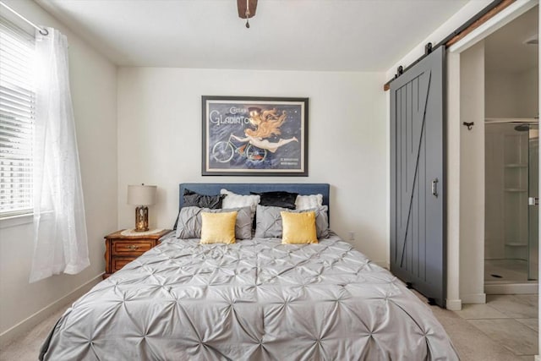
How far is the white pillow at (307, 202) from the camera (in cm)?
327.1
